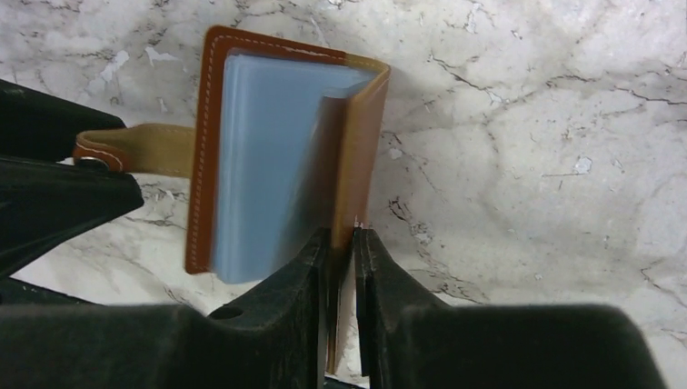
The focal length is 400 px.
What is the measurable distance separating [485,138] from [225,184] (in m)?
0.11

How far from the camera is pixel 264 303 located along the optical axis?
0.08 m

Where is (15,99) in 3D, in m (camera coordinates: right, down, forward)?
(-0.111, -0.032, 0.137)

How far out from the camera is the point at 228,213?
15.9 centimetres

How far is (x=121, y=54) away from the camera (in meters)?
0.21

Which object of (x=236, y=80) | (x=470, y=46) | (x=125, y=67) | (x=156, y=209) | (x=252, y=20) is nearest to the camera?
(x=236, y=80)

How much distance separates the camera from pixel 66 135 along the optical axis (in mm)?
155

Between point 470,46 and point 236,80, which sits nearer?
point 236,80

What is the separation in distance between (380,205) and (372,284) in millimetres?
110

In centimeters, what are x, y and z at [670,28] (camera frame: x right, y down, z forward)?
(12.4, -6.3, 14.1)

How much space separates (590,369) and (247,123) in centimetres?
13.4

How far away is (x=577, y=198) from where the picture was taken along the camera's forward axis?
172mm

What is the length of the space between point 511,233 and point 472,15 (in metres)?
0.10

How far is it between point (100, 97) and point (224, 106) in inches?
4.67

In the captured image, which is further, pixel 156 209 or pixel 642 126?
pixel 156 209

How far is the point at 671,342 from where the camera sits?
0.18m

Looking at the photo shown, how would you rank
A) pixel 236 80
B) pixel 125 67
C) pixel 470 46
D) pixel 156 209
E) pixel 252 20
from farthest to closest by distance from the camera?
pixel 156 209 → pixel 125 67 → pixel 252 20 → pixel 470 46 → pixel 236 80

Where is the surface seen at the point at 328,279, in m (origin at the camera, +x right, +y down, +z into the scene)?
(-0.004, 0.026, 0.120)

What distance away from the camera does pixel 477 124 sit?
0.17m

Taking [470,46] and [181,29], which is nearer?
[470,46]

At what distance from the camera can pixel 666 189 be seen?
0.16 meters

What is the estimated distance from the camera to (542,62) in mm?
157

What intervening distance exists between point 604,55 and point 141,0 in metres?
0.21
